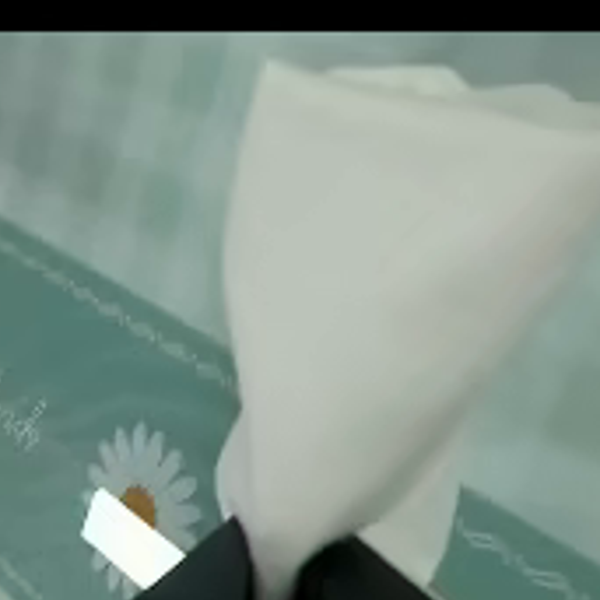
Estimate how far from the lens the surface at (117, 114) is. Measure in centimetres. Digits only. 57.2
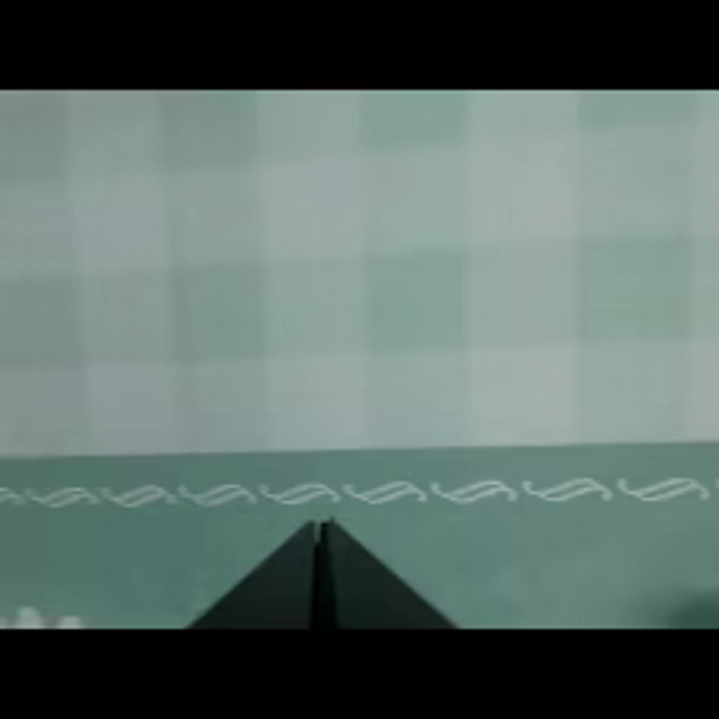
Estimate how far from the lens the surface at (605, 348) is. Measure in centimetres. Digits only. 29.2
